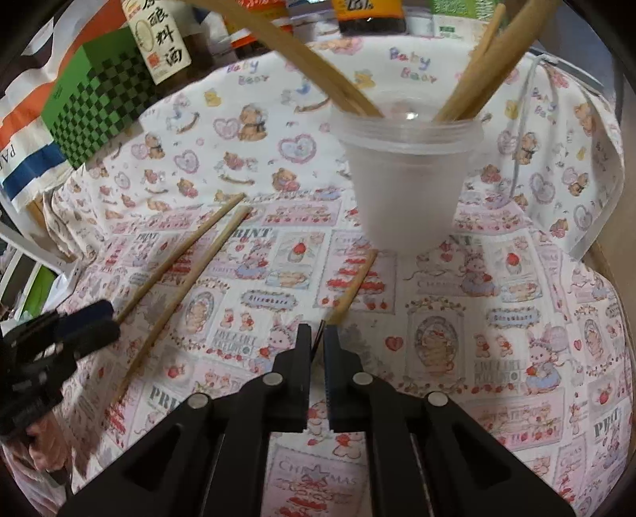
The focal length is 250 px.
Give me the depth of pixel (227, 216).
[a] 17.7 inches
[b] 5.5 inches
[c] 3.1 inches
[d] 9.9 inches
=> d
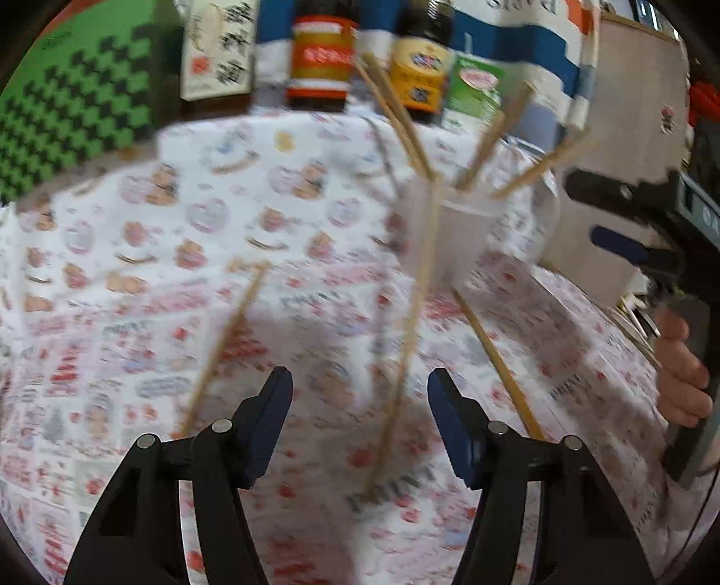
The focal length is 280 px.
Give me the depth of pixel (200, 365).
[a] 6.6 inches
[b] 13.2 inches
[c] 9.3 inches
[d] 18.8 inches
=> a
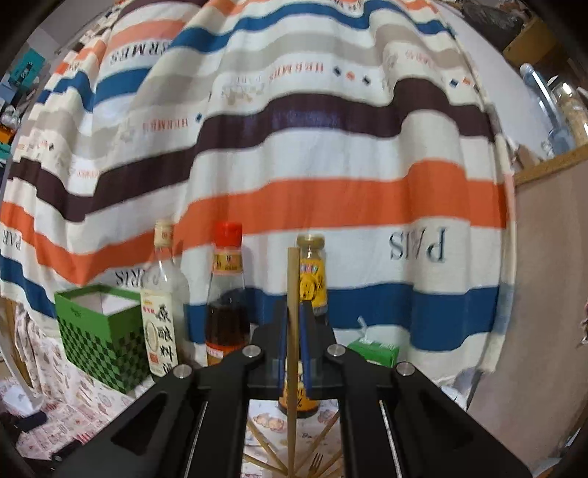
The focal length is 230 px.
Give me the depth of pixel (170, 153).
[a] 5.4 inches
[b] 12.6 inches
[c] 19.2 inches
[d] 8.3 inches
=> b
